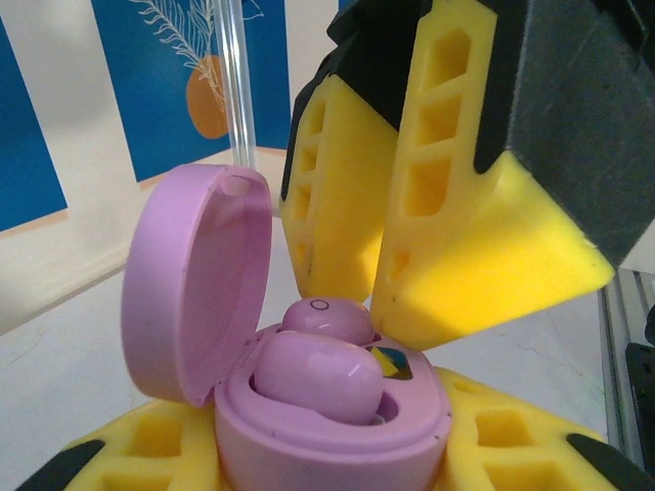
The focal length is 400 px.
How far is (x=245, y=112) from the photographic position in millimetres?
864

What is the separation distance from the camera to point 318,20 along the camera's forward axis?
721 millimetres

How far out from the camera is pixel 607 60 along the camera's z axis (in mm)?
64

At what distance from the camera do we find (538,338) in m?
0.508

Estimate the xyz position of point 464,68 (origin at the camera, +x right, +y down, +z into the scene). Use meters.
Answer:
(0.025, -0.033, 0.073)

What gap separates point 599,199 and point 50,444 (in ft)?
1.624

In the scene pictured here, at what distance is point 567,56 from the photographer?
0.059 m

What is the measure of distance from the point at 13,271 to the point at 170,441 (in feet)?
2.080

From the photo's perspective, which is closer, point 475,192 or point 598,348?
point 475,192

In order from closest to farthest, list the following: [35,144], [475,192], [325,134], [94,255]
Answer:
[475,192] < [325,134] < [35,144] < [94,255]

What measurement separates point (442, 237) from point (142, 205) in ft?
2.443

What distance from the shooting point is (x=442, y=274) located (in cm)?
6.5

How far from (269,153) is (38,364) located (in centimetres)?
58.4

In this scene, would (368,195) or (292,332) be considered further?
(368,195)

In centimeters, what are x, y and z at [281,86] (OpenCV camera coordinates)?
(-9.3, -32.1, 81.2)

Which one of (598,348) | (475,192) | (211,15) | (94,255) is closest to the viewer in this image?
(475,192)

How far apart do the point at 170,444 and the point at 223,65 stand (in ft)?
2.849

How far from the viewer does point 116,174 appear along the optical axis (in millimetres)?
659

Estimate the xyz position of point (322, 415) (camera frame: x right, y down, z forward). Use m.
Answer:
(-0.001, 0.024, 0.057)

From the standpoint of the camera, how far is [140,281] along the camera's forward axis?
50 millimetres

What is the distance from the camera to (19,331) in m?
0.540

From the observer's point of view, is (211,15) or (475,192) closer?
(475,192)
